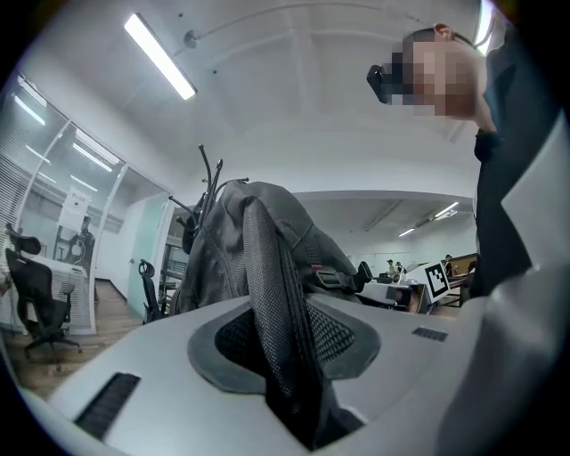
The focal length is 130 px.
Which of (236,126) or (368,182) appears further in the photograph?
(236,126)

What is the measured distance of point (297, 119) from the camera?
1921 mm

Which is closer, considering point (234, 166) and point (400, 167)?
point (400, 167)

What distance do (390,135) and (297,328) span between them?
2807 mm

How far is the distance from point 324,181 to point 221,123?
80.39 inches

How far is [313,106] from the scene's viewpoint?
5.528 ft

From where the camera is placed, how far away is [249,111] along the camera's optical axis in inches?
70.68

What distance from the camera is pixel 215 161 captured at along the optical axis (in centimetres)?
220.4

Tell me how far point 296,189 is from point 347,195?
0.622m

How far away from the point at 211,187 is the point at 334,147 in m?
1.889

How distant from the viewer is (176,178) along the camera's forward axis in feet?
6.415

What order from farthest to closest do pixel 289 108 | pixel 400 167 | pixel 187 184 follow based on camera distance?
pixel 187 184 → pixel 289 108 → pixel 400 167

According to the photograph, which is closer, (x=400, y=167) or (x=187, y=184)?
(x=400, y=167)

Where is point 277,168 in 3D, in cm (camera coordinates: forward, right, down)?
(178.2, -8.1, -82.6)

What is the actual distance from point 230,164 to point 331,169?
161.1cm

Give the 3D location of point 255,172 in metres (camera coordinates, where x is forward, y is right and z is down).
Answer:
(1.849, -0.408, -0.809)

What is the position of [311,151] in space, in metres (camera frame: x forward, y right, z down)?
(1.780, 0.406, -1.107)

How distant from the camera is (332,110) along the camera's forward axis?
1700mm

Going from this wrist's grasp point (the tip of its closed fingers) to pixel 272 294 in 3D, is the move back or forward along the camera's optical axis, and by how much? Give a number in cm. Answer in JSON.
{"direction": "back", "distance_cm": 2.0}

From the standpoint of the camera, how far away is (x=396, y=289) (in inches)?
6.38

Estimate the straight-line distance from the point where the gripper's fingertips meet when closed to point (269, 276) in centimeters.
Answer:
2.9

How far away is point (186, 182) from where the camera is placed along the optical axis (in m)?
2.165

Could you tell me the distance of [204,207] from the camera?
19.39 inches

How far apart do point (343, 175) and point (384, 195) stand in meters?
0.552

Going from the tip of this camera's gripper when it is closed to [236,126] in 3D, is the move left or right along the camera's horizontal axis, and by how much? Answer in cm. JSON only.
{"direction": "left", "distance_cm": 83.7}

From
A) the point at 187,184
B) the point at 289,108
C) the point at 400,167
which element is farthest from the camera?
the point at 187,184

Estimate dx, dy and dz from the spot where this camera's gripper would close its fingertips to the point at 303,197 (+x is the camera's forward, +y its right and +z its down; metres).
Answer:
(1.511, 0.238, -0.432)
